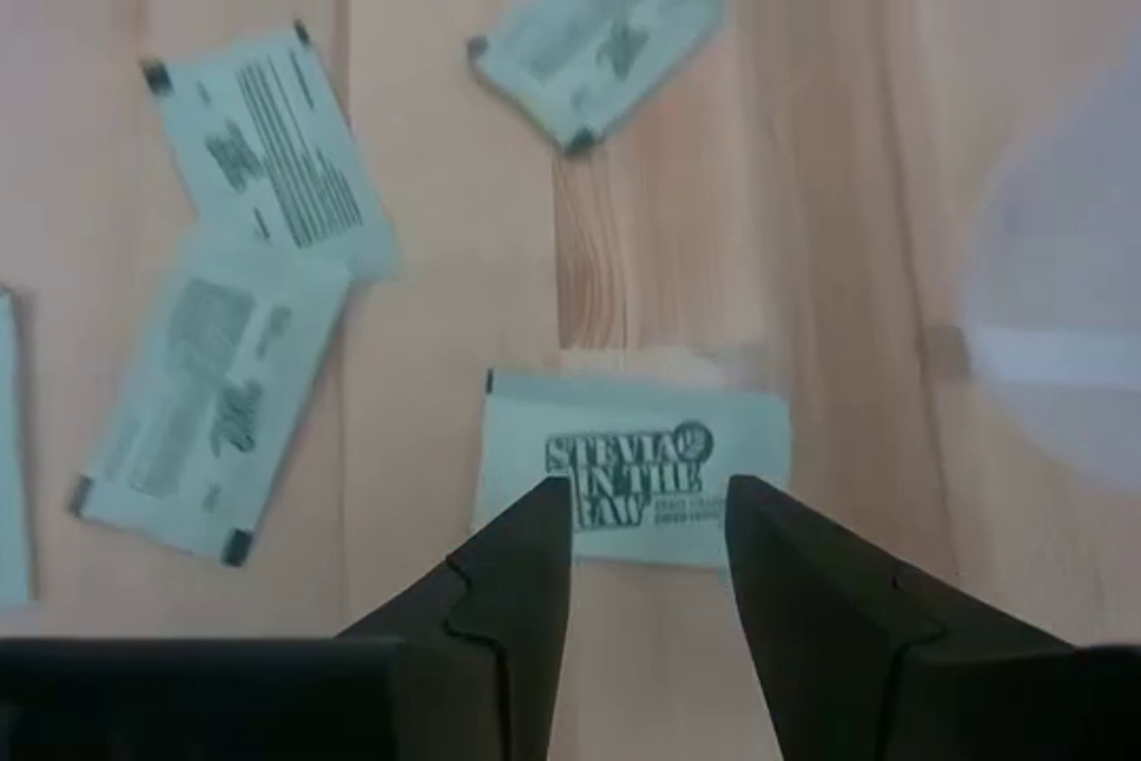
the green-and-white sachet at (176, 485) broader than 3 inches
Write 1 for yes and 0 for no. Answer: 0
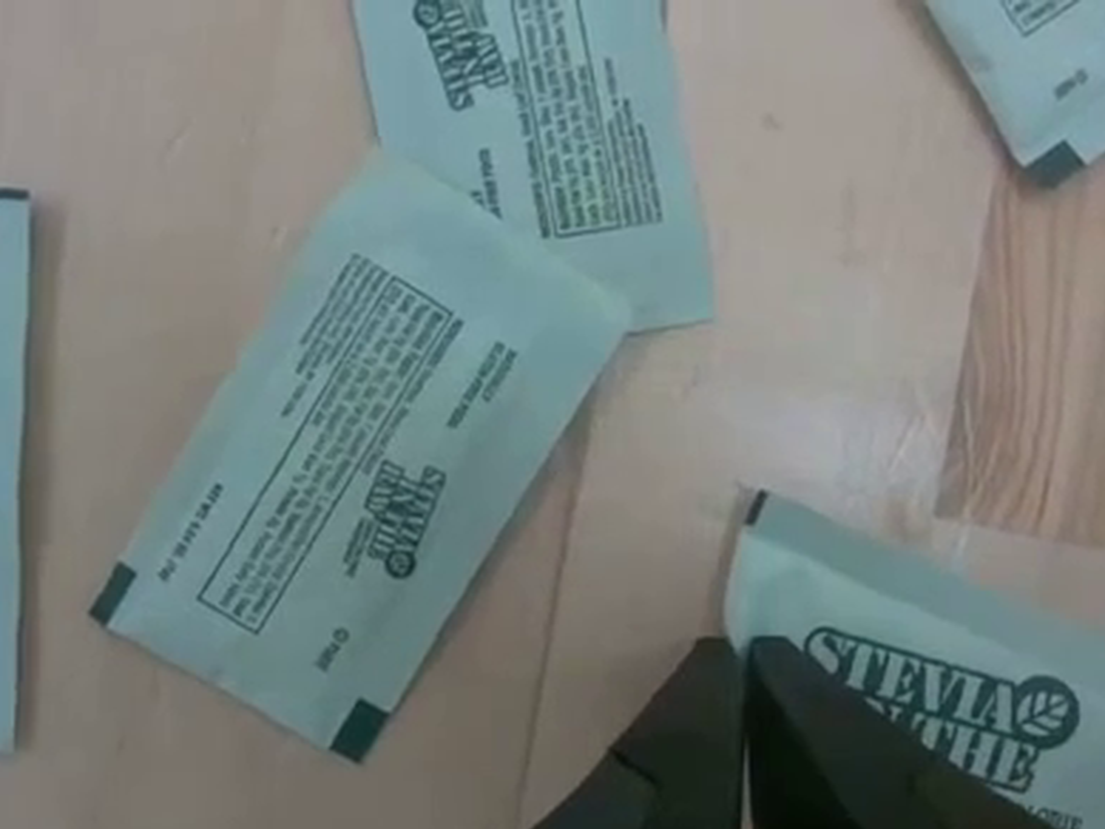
the packet at (401, 396) broader than 2 inches
Write 1 for yes and 0 for no. Answer: 0
